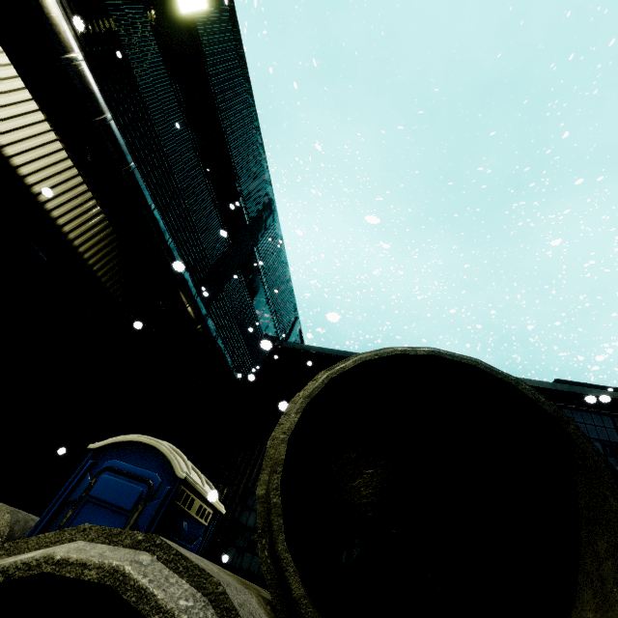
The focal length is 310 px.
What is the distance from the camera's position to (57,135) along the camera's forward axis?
530cm

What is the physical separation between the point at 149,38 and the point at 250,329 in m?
7.75

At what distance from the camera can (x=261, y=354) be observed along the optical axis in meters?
16.0

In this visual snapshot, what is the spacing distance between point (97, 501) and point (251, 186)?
1213cm

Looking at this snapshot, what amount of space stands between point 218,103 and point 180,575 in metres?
12.6

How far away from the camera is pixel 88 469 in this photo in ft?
13.1

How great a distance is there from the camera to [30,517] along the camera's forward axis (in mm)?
4727

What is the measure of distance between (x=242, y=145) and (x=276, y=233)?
4738mm

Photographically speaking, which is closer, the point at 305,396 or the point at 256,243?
the point at 305,396

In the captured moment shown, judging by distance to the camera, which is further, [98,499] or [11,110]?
[11,110]

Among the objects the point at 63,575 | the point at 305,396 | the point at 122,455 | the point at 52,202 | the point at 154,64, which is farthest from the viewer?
the point at 154,64

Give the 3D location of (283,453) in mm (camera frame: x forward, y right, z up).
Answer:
(1952, -162, -912)

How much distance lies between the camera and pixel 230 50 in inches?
426

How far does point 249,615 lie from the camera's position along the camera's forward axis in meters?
1.14

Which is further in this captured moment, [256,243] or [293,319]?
[293,319]

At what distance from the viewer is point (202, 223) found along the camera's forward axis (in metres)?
10.4

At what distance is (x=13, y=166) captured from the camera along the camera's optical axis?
5.42 m

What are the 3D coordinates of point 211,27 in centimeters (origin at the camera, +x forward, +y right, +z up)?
(980, -308, 893)

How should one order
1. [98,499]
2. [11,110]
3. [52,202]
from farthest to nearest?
[52,202], [11,110], [98,499]

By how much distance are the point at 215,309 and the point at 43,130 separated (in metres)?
6.95

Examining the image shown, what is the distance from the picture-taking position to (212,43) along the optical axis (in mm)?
9930

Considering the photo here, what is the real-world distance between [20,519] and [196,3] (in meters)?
9.71

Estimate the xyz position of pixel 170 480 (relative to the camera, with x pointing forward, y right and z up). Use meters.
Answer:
(3.80, -1.71, -2.11)
